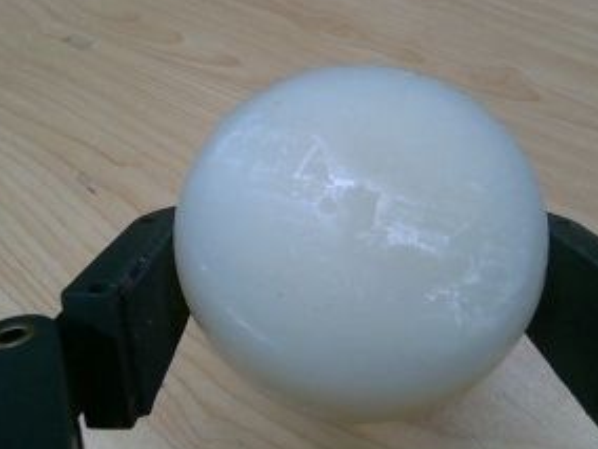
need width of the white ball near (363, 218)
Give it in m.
Something like 0.061 meters.

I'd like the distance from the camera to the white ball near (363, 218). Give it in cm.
7.0 centimeters from the camera.

